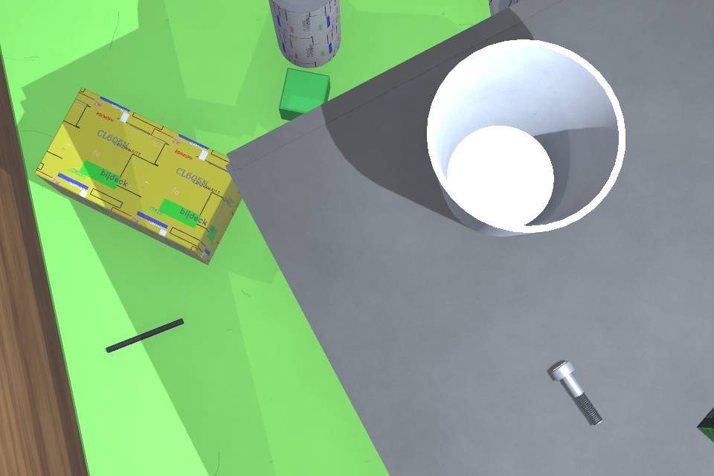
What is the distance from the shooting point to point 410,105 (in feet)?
1.95

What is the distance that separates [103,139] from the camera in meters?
0.81

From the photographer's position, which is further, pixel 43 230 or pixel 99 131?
pixel 43 230

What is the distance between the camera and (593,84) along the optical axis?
0.50 m

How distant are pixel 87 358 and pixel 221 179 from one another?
0.617 ft

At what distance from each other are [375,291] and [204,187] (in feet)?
0.89

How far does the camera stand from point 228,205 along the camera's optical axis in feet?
2.77

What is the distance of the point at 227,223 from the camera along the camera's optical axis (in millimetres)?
871

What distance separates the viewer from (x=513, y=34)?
1.967ft

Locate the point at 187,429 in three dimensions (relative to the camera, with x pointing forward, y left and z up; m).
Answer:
(0.854, 0.134, -0.152)

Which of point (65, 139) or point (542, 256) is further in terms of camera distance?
point (65, 139)

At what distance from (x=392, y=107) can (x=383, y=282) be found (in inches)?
3.83

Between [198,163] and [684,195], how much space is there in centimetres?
37.5

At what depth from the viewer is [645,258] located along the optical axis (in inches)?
22.81

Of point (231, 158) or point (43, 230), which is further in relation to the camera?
point (43, 230)

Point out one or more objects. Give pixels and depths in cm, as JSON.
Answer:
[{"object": "box", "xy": [142, 175], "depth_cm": 81.0}, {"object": "bolt", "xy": [576, 390], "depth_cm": 55.9}]

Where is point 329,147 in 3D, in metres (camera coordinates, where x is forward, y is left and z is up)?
(0.589, 0.015, 0.049)

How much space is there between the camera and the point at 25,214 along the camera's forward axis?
37.25 inches
